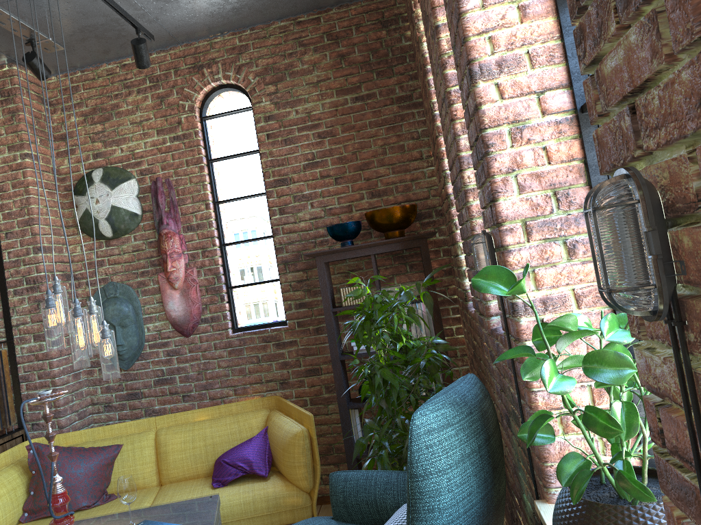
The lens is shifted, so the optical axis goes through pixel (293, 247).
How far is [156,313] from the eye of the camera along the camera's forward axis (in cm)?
431

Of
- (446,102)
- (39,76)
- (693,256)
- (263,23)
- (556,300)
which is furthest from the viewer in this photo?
(263,23)

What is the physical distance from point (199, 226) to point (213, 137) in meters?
0.67

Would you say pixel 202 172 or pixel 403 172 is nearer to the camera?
pixel 403 172

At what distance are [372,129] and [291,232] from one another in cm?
88

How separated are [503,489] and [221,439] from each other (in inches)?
87.5

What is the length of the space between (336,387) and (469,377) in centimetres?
173

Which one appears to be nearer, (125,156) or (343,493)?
(343,493)

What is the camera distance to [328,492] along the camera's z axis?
4038 millimetres

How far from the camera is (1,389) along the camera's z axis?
12.9 ft

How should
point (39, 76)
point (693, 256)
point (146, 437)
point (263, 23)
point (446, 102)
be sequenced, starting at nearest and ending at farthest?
point (693, 256)
point (446, 102)
point (39, 76)
point (146, 437)
point (263, 23)

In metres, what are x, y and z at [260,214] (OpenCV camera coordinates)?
(-0.23, -0.23, 4.31)

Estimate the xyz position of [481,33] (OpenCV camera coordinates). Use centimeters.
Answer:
(52, -59, 166)

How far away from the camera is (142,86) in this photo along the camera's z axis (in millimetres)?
4376

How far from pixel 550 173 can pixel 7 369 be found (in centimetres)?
369

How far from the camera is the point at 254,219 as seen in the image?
431cm

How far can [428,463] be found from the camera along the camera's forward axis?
1.68 meters

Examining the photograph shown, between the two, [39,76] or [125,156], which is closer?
[39,76]

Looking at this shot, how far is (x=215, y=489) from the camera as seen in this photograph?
3499 mm

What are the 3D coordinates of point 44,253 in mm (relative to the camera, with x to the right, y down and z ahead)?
(-1708, 43, 4138)

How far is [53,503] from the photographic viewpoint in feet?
8.52

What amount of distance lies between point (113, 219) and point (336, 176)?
1598 mm

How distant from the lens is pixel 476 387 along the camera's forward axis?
6.57 feet
